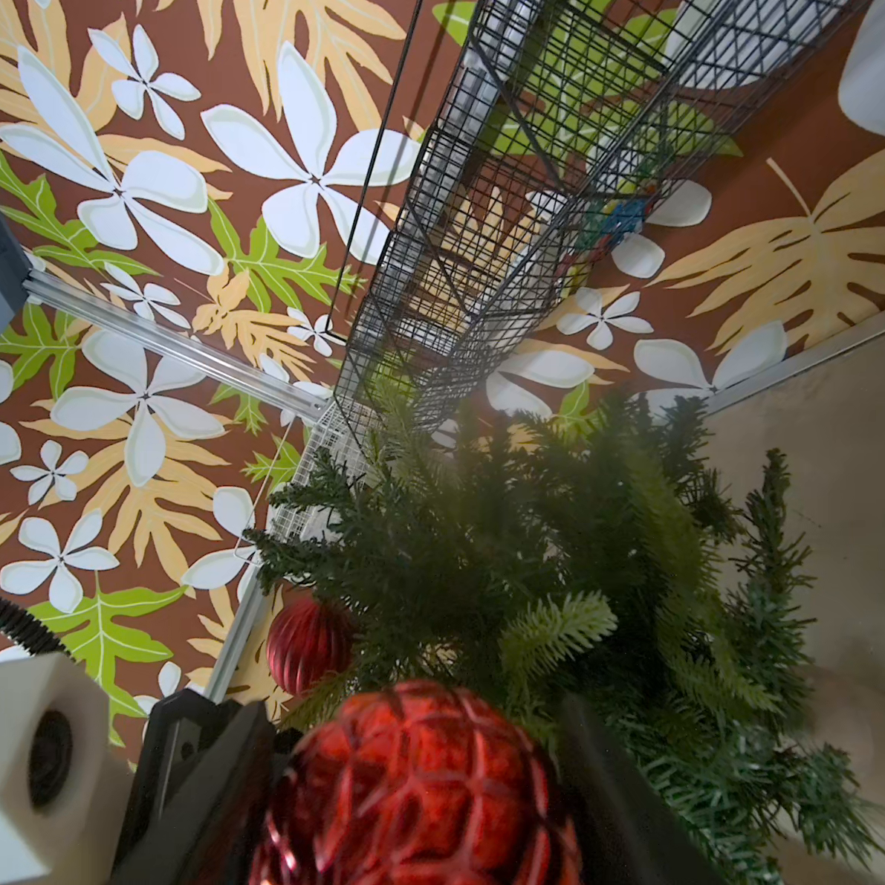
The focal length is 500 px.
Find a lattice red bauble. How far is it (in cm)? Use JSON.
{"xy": [414, 793], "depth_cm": 7.2}
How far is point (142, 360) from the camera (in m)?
0.885
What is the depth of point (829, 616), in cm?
37.2
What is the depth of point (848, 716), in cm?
29.5
